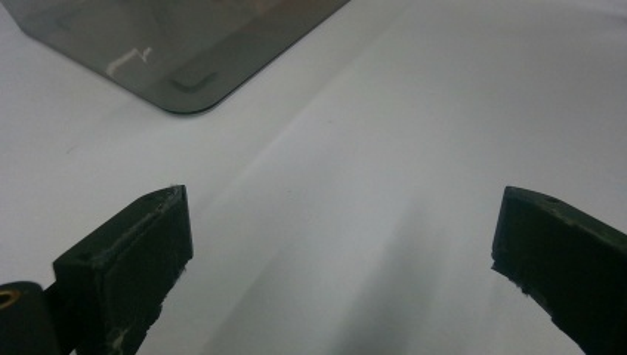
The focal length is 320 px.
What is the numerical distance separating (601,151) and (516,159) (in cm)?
5.4

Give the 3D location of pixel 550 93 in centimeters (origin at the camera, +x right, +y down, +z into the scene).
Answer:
(15.7, -5.5, 21.0)

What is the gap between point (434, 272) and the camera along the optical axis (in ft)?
0.443

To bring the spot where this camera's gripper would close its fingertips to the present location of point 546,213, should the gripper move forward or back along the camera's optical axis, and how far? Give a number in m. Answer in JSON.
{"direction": "back", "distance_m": 0.042}

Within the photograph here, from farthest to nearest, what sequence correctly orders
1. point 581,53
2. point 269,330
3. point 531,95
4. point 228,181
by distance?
point 581,53 → point 531,95 → point 228,181 → point 269,330

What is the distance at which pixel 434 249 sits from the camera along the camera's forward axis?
0.141 meters

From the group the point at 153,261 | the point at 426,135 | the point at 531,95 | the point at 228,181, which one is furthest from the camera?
the point at 531,95

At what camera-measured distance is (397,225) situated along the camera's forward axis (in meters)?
0.147

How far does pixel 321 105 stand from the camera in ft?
0.620

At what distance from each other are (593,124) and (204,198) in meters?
0.231

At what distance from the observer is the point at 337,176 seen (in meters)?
0.160

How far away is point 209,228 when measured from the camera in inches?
5.51

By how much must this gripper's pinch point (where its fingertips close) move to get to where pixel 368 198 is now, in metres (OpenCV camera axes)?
(0.017, 0.003, 0.041)

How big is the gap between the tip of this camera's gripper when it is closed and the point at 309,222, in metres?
0.036

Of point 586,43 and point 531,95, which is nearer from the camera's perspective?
point 531,95

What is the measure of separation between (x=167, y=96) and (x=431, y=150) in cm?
15.1

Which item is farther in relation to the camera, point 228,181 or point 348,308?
point 228,181

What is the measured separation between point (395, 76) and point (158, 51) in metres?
0.156

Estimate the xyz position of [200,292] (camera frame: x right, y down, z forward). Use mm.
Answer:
(-44, 44, 124)

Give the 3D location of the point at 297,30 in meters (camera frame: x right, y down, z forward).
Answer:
(-0.011, -0.107, 0.233)

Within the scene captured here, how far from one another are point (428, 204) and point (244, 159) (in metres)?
0.093

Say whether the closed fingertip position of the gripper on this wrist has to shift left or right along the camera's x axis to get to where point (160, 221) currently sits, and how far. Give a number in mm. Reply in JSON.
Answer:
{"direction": "left", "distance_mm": 45}

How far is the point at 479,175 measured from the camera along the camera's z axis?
167 millimetres

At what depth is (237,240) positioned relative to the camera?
0.138 metres

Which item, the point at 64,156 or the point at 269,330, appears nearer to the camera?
the point at 269,330

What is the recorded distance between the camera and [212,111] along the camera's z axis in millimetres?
181

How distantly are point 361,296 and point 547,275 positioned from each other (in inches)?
2.74
